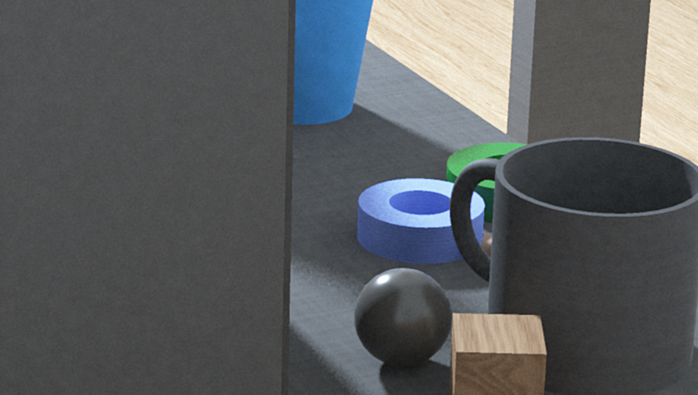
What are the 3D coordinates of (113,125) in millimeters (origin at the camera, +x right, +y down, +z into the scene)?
(-84, -26, 852)

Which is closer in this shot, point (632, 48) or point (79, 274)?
point (79, 274)

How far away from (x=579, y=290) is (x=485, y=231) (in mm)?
186

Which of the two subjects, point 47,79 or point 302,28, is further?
point 302,28

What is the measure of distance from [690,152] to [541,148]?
2.614 meters

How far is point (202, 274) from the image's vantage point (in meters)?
0.879

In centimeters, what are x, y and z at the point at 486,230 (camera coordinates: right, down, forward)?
(6.9, 1.6, 119.5)

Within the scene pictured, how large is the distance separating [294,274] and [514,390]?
0.182m

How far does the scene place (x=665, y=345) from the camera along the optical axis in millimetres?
1029

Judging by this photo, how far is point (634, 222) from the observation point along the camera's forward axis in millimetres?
998

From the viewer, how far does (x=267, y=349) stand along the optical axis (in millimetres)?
894

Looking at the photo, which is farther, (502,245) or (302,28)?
(302,28)

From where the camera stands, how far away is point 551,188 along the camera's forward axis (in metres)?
1.083

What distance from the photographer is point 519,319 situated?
1012 millimetres

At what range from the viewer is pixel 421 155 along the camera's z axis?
50.62 inches

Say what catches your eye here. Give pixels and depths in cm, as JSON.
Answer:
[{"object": "block", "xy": [497, 355], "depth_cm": 98.3}, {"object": "mug", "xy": [592, 262], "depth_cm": 100.4}]

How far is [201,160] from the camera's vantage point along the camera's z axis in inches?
33.91

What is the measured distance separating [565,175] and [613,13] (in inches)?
81.66
